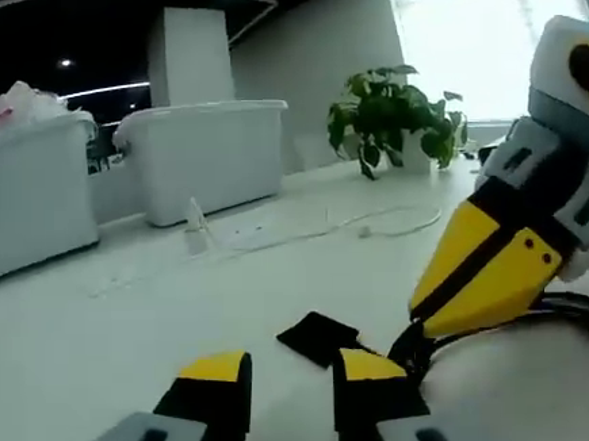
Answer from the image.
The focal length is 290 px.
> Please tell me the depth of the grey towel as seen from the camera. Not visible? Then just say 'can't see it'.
can't see it
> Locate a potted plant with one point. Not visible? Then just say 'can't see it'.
column 393, row 127
